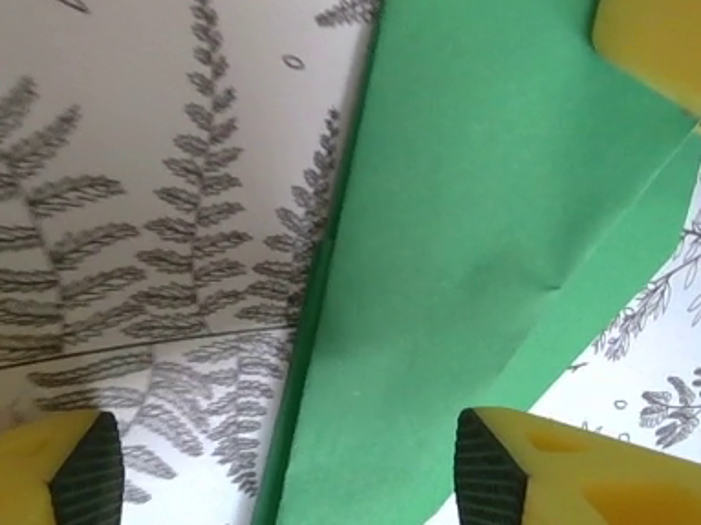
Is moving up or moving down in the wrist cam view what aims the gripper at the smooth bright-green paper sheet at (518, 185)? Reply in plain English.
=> For pointing at the smooth bright-green paper sheet at (518, 185), the required shift in the wrist image is up.
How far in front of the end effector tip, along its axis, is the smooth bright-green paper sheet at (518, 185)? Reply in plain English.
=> The smooth bright-green paper sheet at (518, 185) lies ahead of the gripper tips, along the gripper axis, by 1.3 inches.
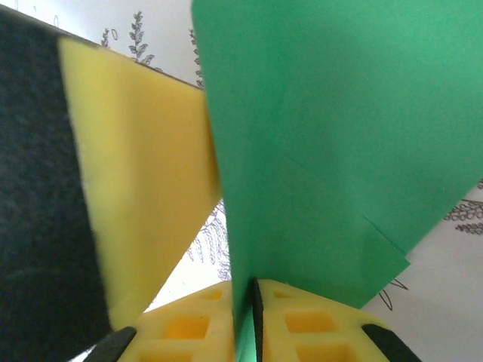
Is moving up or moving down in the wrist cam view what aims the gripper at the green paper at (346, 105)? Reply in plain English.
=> For pointing at the green paper at (346, 105), the required shift in the wrist image is up.
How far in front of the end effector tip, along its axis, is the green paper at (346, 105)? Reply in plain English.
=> The green paper at (346, 105) lies ahead of the gripper tips, along the gripper axis, by 0.3 inches.
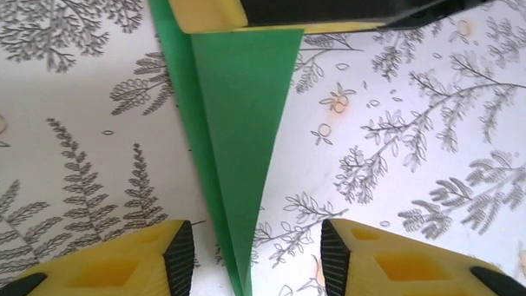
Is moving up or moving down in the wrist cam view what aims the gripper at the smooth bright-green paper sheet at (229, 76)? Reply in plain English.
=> For pointing at the smooth bright-green paper sheet at (229, 76), the required shift in the wrist image is up.
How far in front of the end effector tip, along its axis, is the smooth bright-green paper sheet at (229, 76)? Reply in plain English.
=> The smooth bright-green paper sheet at (229, 76) lies ahead of the gripper tips, along the gripper axis, by 1.4 inches.
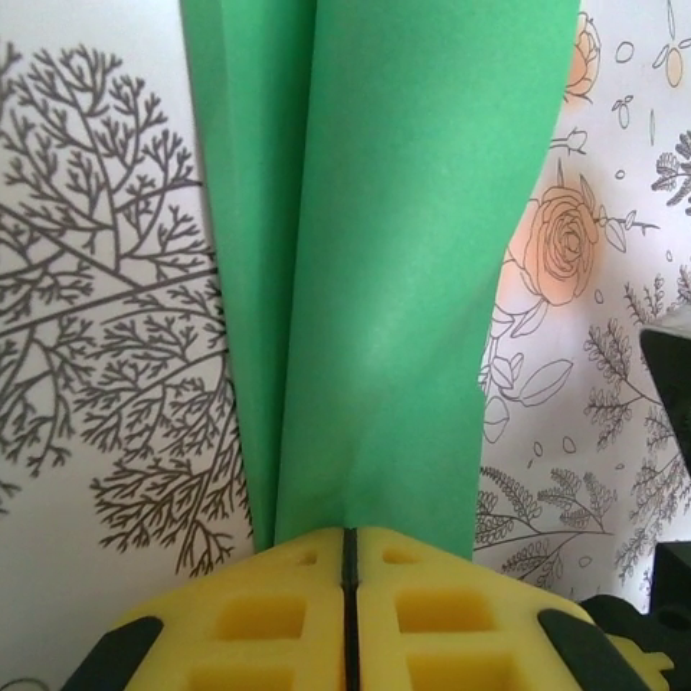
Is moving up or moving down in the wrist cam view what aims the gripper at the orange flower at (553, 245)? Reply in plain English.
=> For pointing at the orange flower at (553, 245), the required shift in the wrist image is up.
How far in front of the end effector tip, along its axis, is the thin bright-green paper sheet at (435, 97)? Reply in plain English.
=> The thin bright-green paper sheet at (435, 97) lies ahead of the gripper tips, along the gripper axis, by 0.7 inches.
